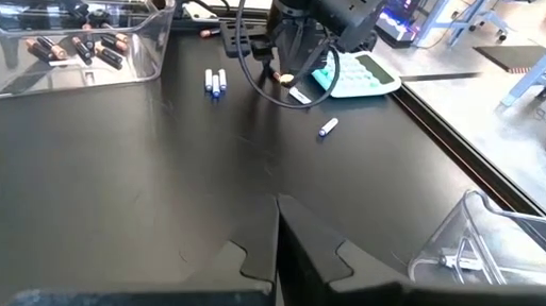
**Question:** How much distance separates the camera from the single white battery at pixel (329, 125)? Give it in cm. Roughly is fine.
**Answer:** Around 51 centimeters.

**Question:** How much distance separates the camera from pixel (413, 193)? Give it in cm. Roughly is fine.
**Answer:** Around 46 centimeters.

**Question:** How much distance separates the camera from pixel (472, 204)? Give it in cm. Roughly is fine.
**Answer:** Around 31 centimeters.

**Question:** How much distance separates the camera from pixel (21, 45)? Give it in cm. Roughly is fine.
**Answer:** Around 35 centimeters.

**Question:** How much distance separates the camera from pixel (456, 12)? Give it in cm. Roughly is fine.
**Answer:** Around 364 centimeters.

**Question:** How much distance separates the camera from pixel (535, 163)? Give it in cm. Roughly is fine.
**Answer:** Around 243 centimeters.

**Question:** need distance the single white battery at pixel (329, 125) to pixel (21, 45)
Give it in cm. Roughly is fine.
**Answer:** Around 39 centimeters.

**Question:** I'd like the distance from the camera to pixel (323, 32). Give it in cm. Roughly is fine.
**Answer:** Around 45 centimeters.

